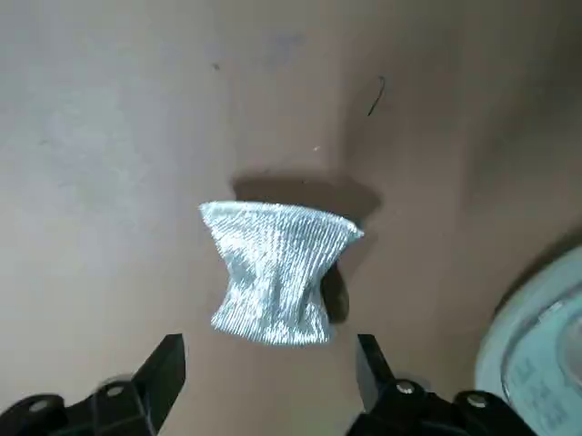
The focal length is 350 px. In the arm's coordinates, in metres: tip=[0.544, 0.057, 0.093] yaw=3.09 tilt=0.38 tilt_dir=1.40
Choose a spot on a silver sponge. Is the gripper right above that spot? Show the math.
Silver sponge: pixel (277, 249)
Going straight down, the gripper lands at: (283, 258)
Error right in the picture ~ -0.003 m
Error up in the picture ~ 0.007 m
Picture right, in the arm's axes = (cos(yaw), sin(yaw)) = (cos(3.09), sin(3.09)) = (-0.999, 0.052)
Picture up, in the arm's axes = (-sin(yaw), cos(yaw)) = (-0.052, -0.999)
Move = error right * picture right + error up * picture up = -0.003 * (-0.999, 0.052) + 0.007 * (-0.052, -0.999) = (0.003, -0.007) m
Goal = tip + move = (0.544, 0.057) + (0.003, -0.007) = (0.547, 0.050) m
Distance to move = sqrt(0.003**2 + (-0.007)**2) = 0.008 m
Lined up (within 0.02 m)? 0.008 < 0.02, so yes
